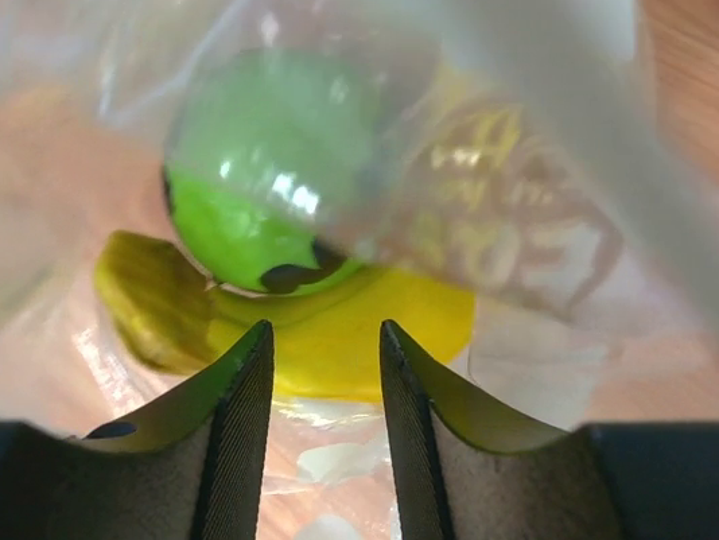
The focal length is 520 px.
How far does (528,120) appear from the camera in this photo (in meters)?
0.198

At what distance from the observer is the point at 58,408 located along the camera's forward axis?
0.269 meters

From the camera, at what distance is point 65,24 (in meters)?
0.231

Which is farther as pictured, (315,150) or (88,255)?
(88,255)

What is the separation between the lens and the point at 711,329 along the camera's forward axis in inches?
8.04

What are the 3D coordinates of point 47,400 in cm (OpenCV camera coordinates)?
(-16.7, 7.0, 26.9)

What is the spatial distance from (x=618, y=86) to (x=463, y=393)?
0.154 m

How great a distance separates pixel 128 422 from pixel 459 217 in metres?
0.153

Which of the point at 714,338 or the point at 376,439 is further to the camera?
the point at 376,439

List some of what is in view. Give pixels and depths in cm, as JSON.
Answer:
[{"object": "green apple", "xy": [260, 187], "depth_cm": 16.6}, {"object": "yellow banana", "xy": [364, 342], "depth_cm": 17.7}]

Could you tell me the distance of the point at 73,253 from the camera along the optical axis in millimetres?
251

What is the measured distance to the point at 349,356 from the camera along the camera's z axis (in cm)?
17.5

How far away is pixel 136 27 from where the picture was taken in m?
0.225

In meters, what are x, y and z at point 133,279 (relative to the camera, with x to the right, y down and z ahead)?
(-0.079, 0.003, 0.177)

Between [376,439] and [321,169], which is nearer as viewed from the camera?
[321,169]

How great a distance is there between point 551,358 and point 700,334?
5.5cm

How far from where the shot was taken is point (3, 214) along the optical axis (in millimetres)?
255

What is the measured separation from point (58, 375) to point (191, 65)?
17.3cm
